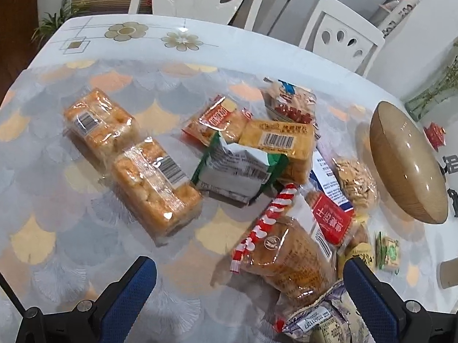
<question>Does a 0.14 m opening suffice to grasp the snack packet seen at (x=233, y=171) across its width?</question>
<answer>yes</answer>
<question>Find the depth of the red packet seen at (x=332, y=219). I need it in m.</question>
<answer>0.220</answer>
<question>Tell me the distance between the red packet seen at (x=332, y=219) and the snack packet seen at (x=233, y=171). I need it in m.</question>
<answer>0.113</answer>
